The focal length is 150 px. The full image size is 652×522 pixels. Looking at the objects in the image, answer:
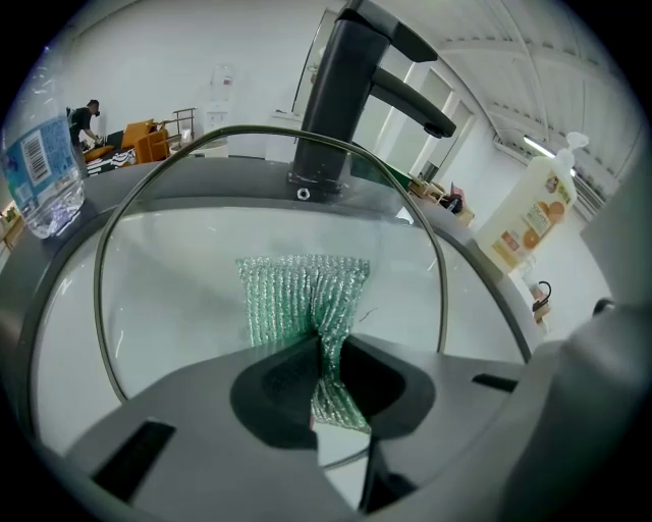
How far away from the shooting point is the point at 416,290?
0.229m

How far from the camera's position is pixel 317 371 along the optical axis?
0.092 m

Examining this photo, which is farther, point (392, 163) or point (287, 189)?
point (392, 163)

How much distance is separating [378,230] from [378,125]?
3047mm

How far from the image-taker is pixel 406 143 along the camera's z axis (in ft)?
7.590

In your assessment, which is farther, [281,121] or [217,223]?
[281,121]

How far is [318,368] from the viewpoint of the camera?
9.4 cm

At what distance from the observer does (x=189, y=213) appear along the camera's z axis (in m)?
0.091

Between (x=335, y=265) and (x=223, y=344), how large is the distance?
0.541 feet

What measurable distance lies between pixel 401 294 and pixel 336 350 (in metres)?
0.174

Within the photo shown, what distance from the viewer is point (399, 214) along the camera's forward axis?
18.1 cm

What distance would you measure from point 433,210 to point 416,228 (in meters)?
0.125

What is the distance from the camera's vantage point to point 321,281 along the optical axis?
0.102 meters

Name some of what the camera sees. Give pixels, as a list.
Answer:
- black faucet [345, 102]

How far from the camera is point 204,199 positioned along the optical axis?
92 millimetres

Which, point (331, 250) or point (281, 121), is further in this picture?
point (281, 121)

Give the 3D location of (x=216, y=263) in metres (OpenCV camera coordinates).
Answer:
(-0.096, 0.004, 0.116)

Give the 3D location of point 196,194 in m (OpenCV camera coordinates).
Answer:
(-0.099, -0.049, 0.089)
